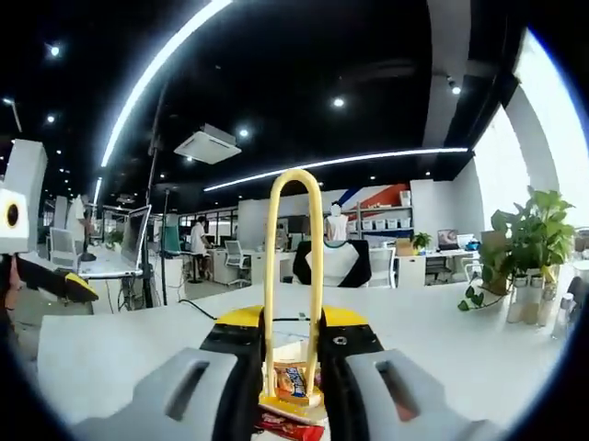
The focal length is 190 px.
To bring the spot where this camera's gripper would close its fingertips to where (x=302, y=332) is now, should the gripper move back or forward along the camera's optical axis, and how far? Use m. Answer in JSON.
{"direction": "forward", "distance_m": 0.320}

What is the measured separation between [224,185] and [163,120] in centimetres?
263.4

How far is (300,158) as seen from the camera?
4.18 meters

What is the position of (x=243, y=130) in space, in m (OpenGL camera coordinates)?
(-0.843, 1.558, -3.044)

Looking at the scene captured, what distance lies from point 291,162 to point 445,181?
400.7 centimetres

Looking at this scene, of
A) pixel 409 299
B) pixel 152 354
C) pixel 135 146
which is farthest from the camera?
pixel 135 146

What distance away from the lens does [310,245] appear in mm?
1196

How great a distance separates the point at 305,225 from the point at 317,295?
12.873 ft

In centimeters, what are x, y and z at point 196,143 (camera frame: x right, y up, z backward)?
(-156.8, 124.6, -273.6)

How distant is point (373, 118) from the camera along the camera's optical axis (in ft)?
8.67

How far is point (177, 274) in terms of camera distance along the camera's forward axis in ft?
5.54

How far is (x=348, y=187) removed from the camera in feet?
17.31

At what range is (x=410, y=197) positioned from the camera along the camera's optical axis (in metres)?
4.17

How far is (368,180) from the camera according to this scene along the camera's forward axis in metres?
5.07

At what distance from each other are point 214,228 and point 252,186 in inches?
67.79

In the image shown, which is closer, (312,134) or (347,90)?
(347,90)

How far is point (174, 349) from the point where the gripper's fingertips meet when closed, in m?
0.38

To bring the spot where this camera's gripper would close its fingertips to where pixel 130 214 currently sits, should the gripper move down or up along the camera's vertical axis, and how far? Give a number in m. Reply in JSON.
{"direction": "up", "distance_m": 0.079}

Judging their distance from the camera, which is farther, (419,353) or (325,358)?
(419,353)

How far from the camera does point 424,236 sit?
93.59 inches

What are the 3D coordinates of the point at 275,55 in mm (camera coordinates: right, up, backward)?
(-182, 1837, -1582)

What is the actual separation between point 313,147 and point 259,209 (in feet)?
8.69

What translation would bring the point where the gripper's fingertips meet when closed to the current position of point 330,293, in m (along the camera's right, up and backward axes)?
(0.169, -0.289, -0.713)

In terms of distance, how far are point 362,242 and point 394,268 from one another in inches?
65.72

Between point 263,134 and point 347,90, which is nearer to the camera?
point 347,90

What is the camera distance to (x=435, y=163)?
362.7cm

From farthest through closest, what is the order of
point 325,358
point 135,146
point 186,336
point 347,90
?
point 135,146 > point 347,90 > point 186,336 > point 325,358
